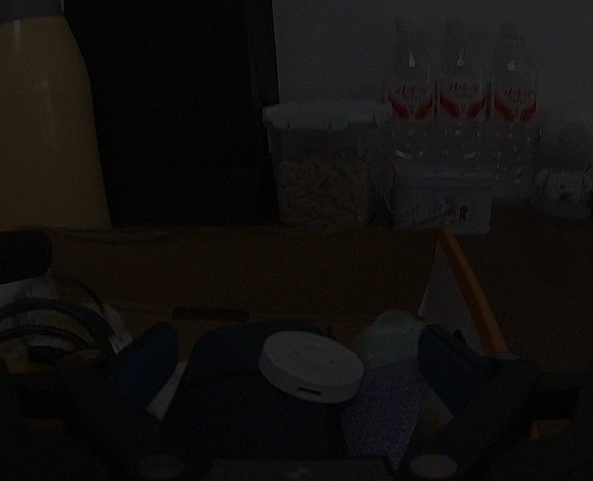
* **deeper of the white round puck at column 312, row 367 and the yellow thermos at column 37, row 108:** the yellow thermos
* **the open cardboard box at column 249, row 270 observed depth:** 13 inches
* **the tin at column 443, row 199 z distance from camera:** 18 inches
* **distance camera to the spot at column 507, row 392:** 3 inches
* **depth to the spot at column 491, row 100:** 19 inches
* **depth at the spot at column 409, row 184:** 18 inches
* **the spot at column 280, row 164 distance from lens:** 19 inches
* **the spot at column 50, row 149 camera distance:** 16 inches
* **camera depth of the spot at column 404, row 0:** 20 inches
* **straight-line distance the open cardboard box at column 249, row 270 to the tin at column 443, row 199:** 9 inches
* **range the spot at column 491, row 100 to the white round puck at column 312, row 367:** 17 inches
